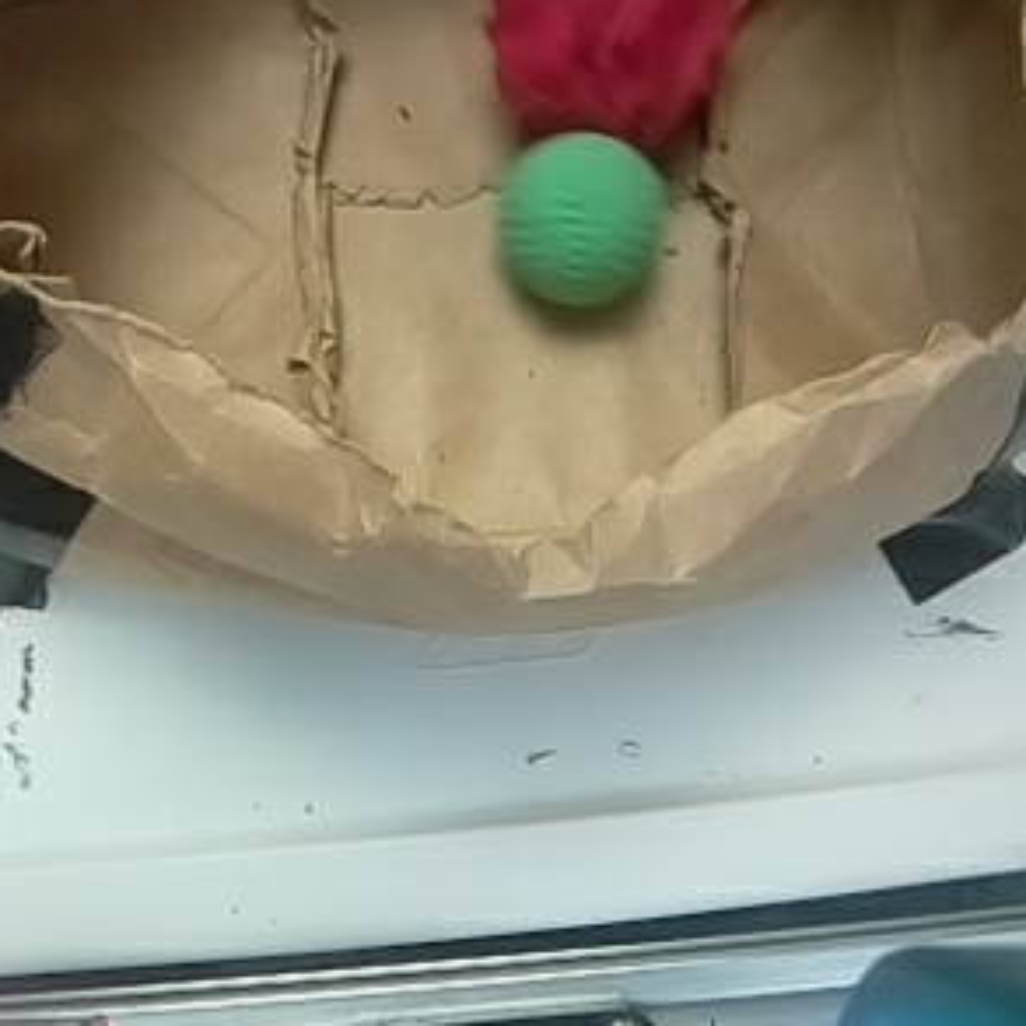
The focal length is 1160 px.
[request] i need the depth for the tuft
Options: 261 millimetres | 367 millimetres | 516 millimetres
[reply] 261 millimetres
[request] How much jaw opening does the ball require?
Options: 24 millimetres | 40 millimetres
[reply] 40 millimetres
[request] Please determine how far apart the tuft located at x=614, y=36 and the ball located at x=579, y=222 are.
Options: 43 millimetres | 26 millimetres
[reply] 43 millimetres
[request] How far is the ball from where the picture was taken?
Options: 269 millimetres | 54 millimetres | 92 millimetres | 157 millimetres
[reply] 269 millimetres
